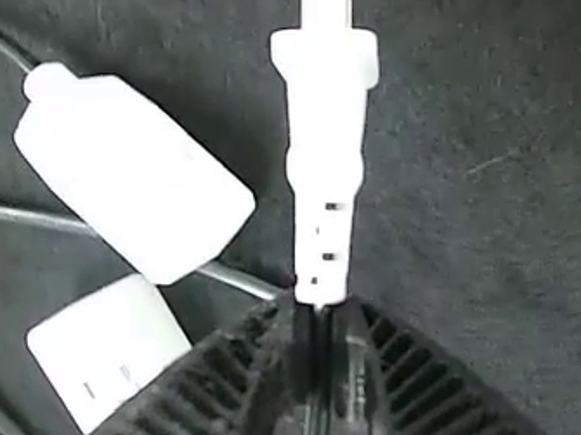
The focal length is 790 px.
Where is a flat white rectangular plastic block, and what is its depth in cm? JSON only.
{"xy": [111, 352], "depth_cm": 19.1}
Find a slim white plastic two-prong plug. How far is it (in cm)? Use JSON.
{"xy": [325, 148], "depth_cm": 11.4}
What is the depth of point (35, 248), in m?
0.210
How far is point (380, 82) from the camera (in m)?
0.173
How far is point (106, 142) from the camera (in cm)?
16.9
